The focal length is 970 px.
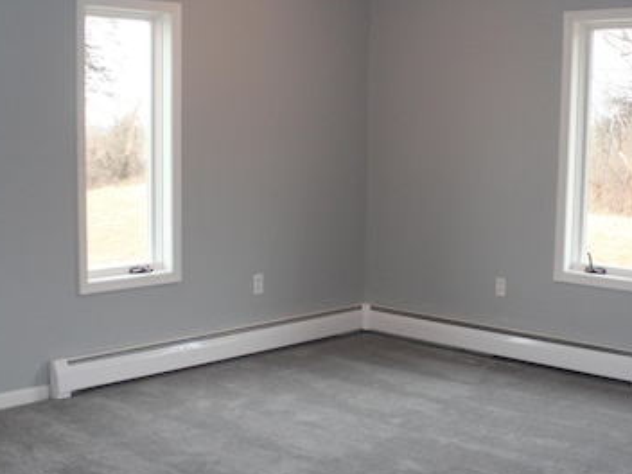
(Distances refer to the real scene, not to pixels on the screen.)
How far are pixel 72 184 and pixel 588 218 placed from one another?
284 cm

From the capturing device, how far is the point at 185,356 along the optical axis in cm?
533

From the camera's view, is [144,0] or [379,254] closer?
[144,0]

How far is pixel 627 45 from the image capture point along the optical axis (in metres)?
5.26

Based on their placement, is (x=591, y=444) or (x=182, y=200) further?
(x=182, y=200)

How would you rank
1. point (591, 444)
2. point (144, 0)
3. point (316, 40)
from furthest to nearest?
point (316, 40)
point (144, 0)
point (591, 444)

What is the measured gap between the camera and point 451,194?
600cm

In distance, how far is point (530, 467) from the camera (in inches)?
157

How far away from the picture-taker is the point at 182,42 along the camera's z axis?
17.3 ft

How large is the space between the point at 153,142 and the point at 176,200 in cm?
34

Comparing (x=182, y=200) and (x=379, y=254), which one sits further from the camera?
(x=379, y=254)

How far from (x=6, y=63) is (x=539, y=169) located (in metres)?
2.95

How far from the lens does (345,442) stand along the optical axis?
4256mm

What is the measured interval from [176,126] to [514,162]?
1966 mm

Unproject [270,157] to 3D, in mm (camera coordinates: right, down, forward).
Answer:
(-275, -481, 5831)

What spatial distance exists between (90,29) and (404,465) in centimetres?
270

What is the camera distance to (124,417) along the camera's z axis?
4531 mm

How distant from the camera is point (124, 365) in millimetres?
5028

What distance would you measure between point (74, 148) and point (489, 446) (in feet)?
8.06

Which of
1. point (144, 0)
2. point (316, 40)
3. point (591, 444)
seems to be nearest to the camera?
point (591, 444)

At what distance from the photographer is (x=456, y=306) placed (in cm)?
602

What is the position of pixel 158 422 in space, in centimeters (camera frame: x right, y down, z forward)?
(-72, 85, 447)

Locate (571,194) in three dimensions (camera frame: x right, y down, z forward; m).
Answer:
(1.45, -0.24, 5.50)
